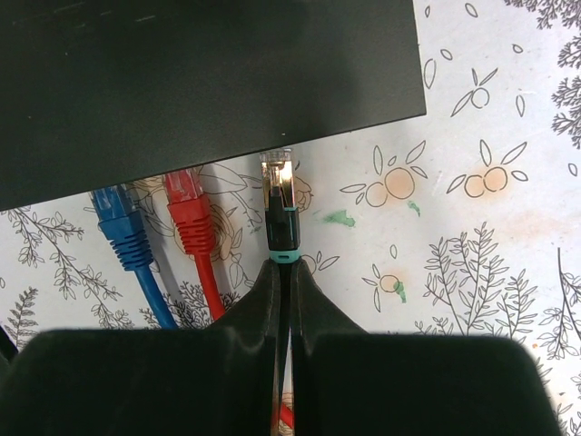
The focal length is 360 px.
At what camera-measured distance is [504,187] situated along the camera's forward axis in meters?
0.14

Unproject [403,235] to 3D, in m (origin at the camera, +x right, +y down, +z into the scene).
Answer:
(0.046, 0.006, 0.146)

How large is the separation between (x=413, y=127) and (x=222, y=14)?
0.252 ft

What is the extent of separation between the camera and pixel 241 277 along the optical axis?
0.509ft

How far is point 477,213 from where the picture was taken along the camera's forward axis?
0.14m

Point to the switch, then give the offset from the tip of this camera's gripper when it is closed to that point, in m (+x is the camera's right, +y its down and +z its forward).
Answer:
(182, 82), offset (-0.032, -0.062, -0.039)

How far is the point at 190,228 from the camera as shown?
0.440 ft

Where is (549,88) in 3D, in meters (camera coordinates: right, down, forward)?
(0.093, -0.048, 0.127)

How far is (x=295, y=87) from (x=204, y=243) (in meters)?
0.07

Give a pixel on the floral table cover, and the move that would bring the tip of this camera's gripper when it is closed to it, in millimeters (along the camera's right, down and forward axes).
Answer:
(472, 228), offset (75, -17, -6)

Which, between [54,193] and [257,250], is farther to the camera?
[257,250]

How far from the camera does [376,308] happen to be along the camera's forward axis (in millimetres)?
155

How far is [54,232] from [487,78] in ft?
0.61

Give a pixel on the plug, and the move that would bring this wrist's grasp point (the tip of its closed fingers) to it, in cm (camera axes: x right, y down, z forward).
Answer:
[280, 204], offset (-0.3, -2.5, -1.9)

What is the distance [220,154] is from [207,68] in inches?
1.03

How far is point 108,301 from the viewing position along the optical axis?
0.532ft

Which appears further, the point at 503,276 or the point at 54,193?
the point at 503,276

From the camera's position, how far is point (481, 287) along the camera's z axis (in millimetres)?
150

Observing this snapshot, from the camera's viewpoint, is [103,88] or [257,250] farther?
[257,250]

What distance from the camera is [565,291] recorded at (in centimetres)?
14.8
